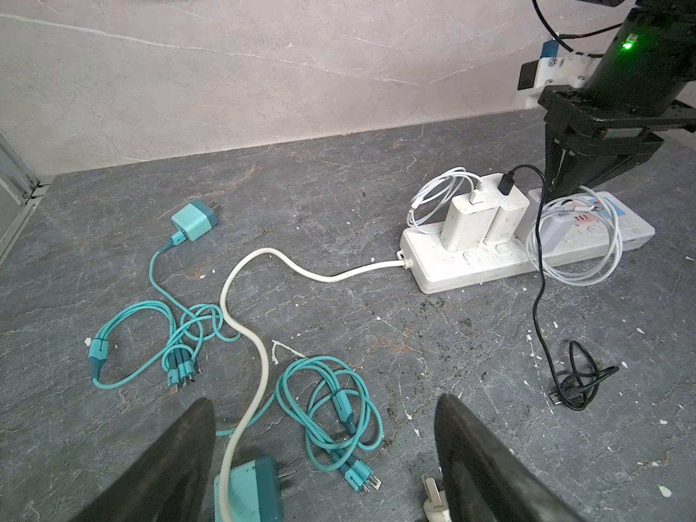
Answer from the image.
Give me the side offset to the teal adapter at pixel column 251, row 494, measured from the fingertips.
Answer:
left 5.4 cm
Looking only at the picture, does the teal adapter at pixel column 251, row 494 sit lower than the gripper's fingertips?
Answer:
yes
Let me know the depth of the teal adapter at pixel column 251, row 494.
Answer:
approximately 21.4 cm
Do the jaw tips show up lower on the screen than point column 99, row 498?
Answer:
no
